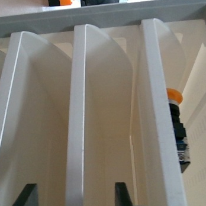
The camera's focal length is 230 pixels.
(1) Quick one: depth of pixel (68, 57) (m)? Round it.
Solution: 0.25m.
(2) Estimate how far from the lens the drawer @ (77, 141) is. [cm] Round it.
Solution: 17cm.
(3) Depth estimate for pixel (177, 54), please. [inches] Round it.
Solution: 10in.
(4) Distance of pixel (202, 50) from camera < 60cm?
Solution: Yes.
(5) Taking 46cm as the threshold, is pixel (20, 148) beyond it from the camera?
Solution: No.
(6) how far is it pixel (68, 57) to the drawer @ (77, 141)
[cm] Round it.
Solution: 12cm.
